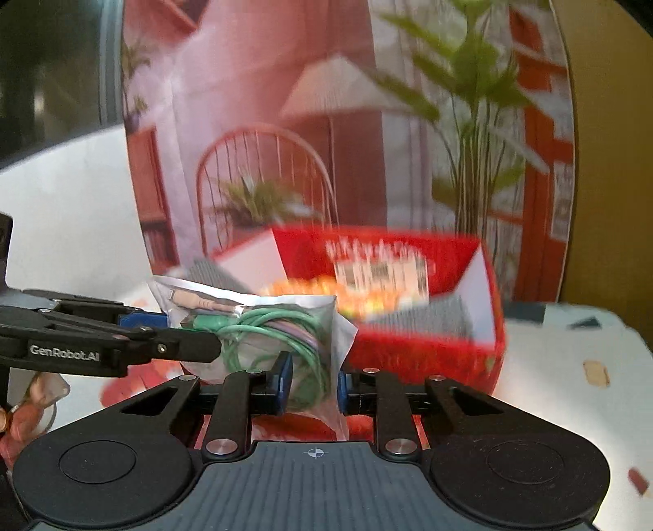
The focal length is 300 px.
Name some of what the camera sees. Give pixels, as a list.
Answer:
- red box (425, 327)
- pale counter (571, 368)

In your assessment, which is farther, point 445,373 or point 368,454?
point 445,373

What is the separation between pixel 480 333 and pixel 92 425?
8.91 inches

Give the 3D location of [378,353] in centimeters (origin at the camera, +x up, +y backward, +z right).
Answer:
(-4.2, -18.3, 4.2)

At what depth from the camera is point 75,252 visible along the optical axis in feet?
3.15

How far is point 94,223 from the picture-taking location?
982 mm

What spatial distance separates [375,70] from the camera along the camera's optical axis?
1.540 ft

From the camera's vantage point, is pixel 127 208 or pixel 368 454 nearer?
pixel 368 454

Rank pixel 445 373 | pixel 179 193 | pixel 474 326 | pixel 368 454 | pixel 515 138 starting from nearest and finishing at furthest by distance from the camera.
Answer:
pixel 368 454, pixel 445 373, pixel 474 326, pixel 515 138, pixel 179 193

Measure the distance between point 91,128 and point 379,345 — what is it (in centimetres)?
141.9

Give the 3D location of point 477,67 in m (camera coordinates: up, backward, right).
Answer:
(0.393, -0.384, 0.299)

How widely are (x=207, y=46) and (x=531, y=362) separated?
93.0cm

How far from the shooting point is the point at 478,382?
0.523 ft

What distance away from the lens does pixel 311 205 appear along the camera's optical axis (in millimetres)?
659

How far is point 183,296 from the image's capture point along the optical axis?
18.4cm

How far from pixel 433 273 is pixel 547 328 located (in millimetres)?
208

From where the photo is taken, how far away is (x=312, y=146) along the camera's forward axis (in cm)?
59.7

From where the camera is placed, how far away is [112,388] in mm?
324
